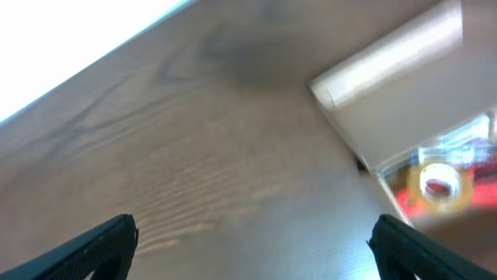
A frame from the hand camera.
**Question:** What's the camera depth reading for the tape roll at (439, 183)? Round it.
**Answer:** 30 cm

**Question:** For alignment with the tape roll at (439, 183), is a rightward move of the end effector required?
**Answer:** Yes

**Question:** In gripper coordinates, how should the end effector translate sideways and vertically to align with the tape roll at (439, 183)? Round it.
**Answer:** Right by 23 cm / down by 11 cm

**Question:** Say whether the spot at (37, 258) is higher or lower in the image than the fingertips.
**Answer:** Lower

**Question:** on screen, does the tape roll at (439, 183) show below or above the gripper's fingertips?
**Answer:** Above

